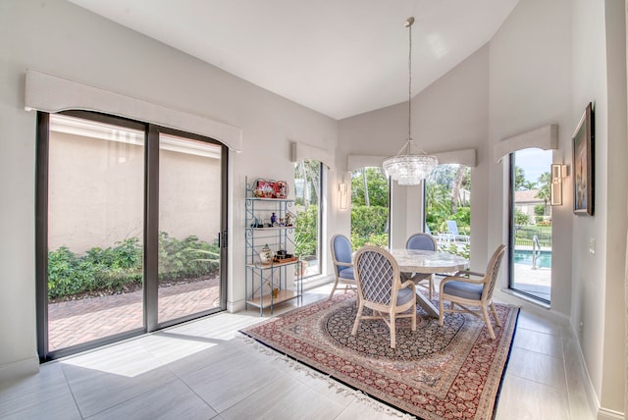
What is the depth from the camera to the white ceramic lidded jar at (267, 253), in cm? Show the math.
Opposite edges: (266, 243), (266, 264)
True span parallel to the image plane ≈ 27.7 cm
Apparent span = 264 - 243 = 21 px
Focal length ≈ 270 px
Distance = focal length * true span / apparent span = 270 * 27.7 / 21 = 356.1 cm
